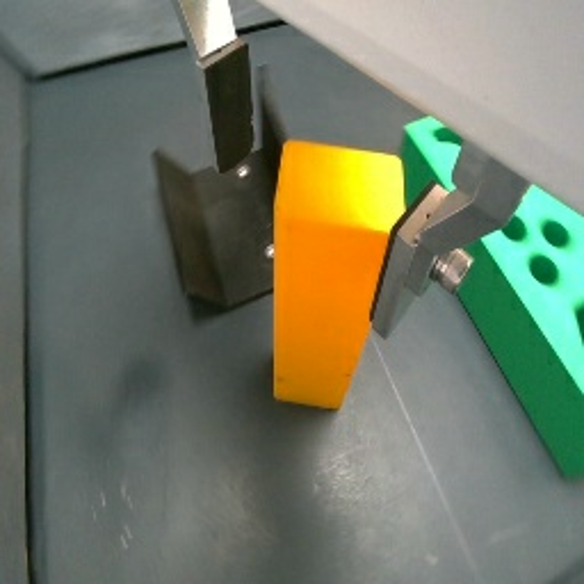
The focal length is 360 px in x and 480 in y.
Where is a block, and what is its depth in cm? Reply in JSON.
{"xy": [338, 211], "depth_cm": 13.4}
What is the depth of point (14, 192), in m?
0.32
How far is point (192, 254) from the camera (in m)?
0.28
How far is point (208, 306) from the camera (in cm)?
28.8
